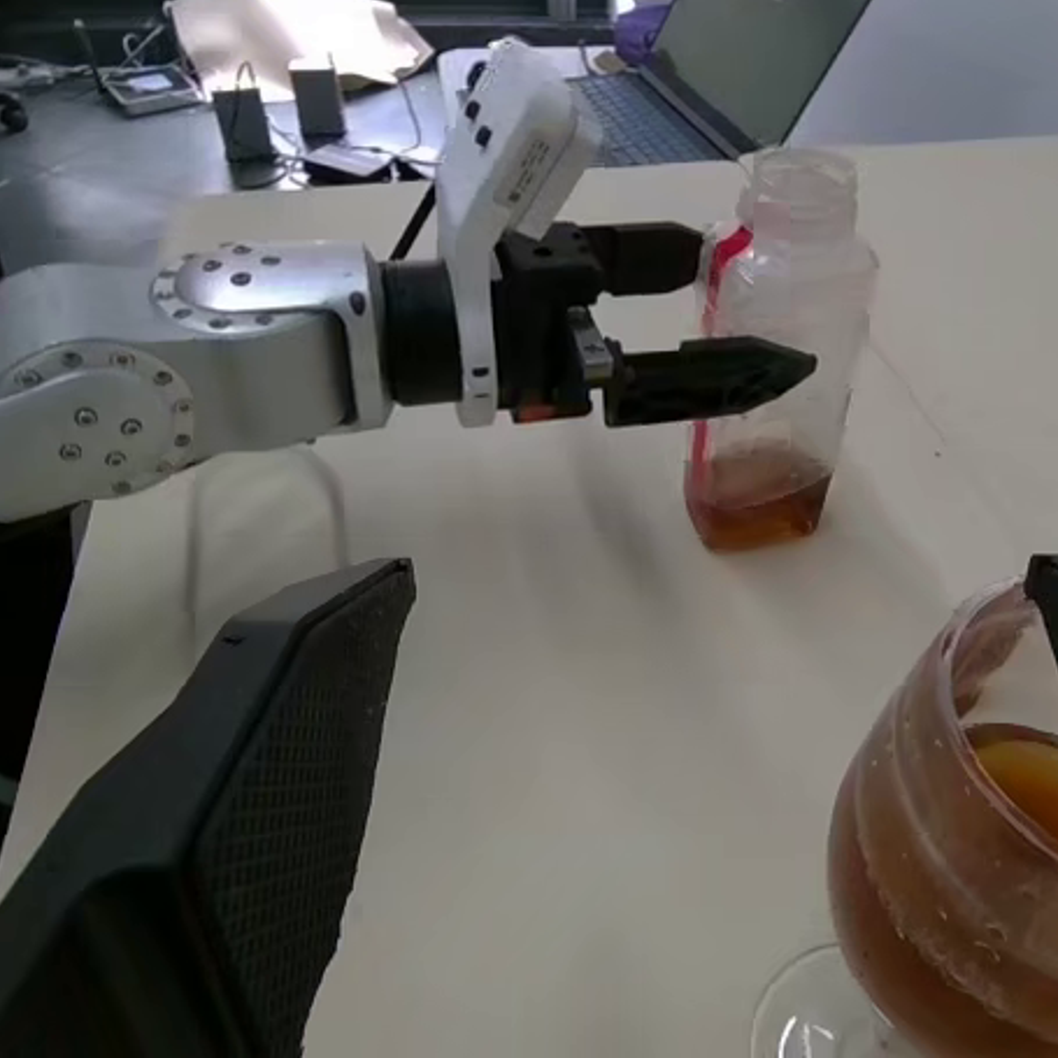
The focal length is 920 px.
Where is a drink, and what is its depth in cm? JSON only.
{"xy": [759, 498], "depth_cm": 36.4}
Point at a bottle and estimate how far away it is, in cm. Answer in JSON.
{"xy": [789, 280], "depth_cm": 29.9}
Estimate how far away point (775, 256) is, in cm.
30.0
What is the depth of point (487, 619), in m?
0.350
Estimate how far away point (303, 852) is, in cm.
7.2
